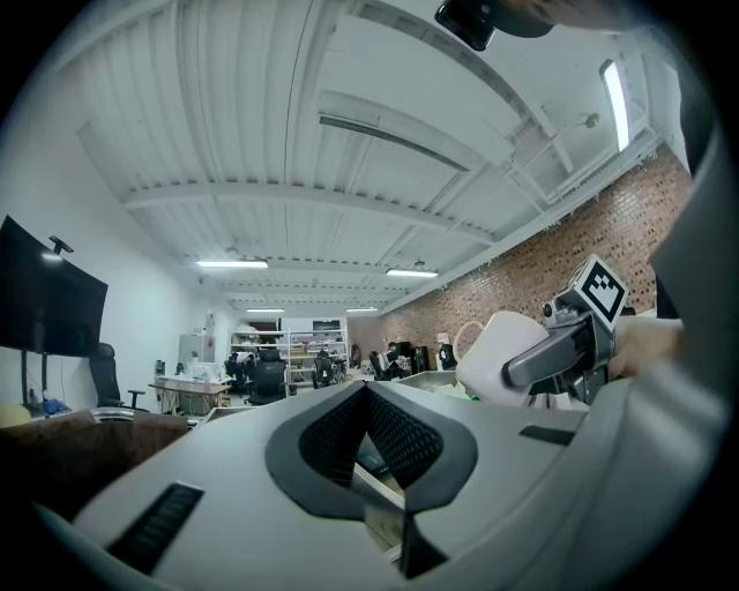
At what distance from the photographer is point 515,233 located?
9.598 feet

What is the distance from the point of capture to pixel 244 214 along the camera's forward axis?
1.985 m

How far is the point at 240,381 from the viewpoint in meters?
3.898

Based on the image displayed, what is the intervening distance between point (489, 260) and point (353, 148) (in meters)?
3.612

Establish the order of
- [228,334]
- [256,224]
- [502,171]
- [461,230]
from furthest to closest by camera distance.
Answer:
[228,334]
[461,230]
[256,224]
[502,171]

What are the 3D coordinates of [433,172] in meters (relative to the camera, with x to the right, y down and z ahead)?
(0.767, -1.449, 1.762)

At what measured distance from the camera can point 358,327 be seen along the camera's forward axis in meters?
5.356

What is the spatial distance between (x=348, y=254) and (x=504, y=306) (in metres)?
3.568

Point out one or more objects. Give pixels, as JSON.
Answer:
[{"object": "mug", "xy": [499, 357]}]

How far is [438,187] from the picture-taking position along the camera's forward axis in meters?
2.000

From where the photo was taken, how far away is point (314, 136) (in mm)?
1248

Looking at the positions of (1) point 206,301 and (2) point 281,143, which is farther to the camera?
(1) point 206,301

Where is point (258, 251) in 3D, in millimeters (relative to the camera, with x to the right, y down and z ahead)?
(-2056, -795, 2866)

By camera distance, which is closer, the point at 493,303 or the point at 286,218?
the point at 286,218

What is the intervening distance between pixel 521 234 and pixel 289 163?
4.198 meters

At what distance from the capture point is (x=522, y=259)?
2.942m

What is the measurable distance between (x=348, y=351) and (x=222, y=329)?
383.6 cm

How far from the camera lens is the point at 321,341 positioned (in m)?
4.889
